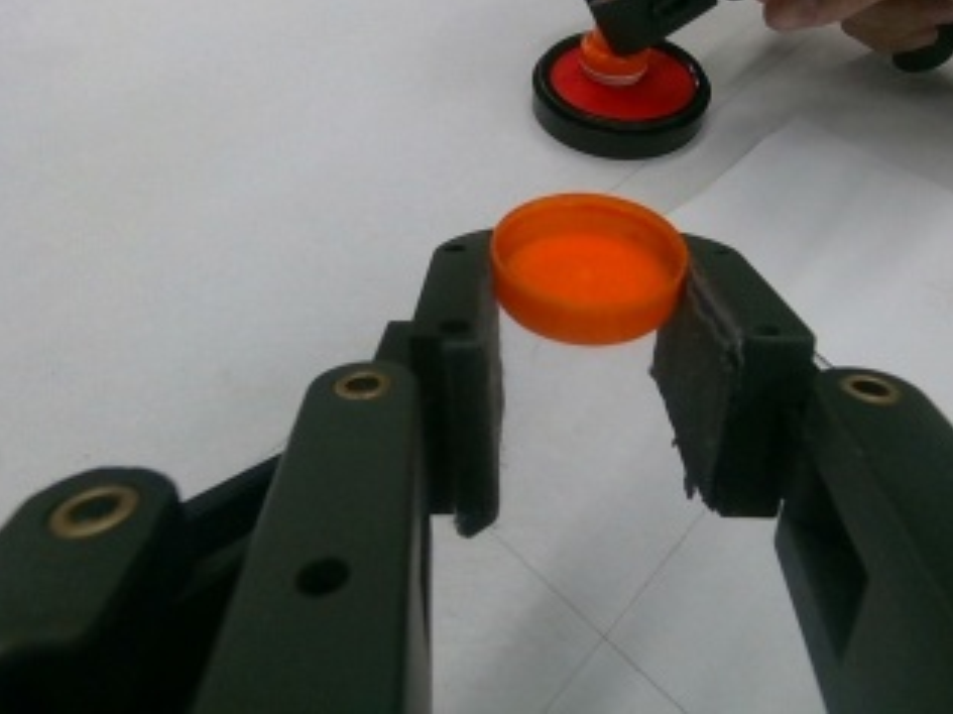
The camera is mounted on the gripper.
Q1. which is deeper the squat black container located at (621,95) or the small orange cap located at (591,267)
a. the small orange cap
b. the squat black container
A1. b

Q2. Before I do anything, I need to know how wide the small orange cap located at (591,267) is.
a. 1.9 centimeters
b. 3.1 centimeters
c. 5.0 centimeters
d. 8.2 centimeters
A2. b

